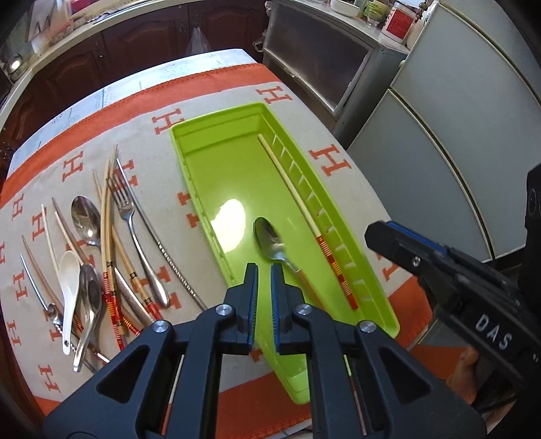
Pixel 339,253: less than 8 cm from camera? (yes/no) no
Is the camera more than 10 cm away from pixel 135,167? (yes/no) yes
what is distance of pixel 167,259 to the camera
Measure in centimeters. The depth of pixel 167,259 is 18.7 cm.
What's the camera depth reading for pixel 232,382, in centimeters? The estimated depth of pixel 232,382 from the camera is 15.0 cm.
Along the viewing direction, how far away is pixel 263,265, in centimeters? In camera coordinates, pixel 263,265 has a depth of 19.9 cm.
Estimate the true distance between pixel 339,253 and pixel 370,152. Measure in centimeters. The distance separating pixel 339,253 and pixel 370,152 is roughly 54.0 cm.
